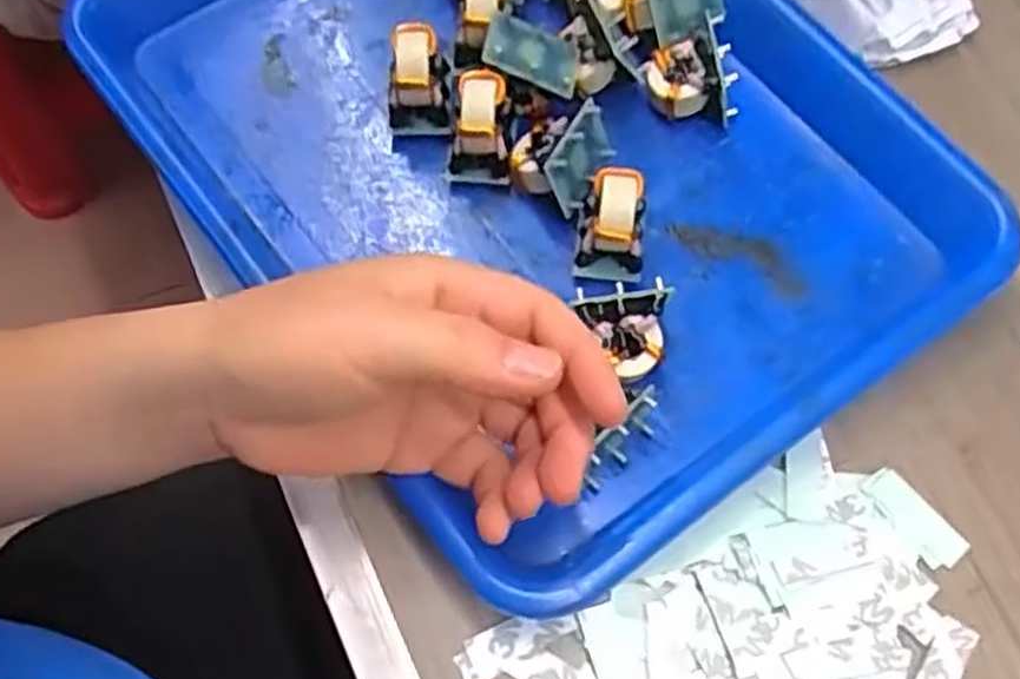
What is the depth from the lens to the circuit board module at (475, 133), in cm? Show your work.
Edge pixels: (479, 66), (478, 184)
Real span across the line of sight ≈ 4.8 cm
Apparent span = √((479 - 478)² + (184 - 66)²) = 118 px
Focal length ≈ 870 px
Depth = focal length · real span / apparent span = 870 · 4.8 / 118 = 35.4 cm
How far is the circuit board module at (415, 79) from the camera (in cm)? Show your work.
Edge pixels: (420, 22), (419, 137)
Real span across the line of sight ≈ 4.8 cm
Apparent span = √((420 - 419)² + (137 - 22)²) = 115 px
Depth = focal length · real span / apparent span = 870 · 4.8 / 115 = 36.3 cm
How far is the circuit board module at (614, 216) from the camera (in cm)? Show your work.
Edge pixels: (614, 165), (607, 280)
Real span across the line of sight ≈ 4.5 cm
Apparent span = √((614 - 607)² + (280 - 165)²) = 115 px
Depth = focal length · real span / apparent span = 870 · 4.5 / 115 = 34.0 cm
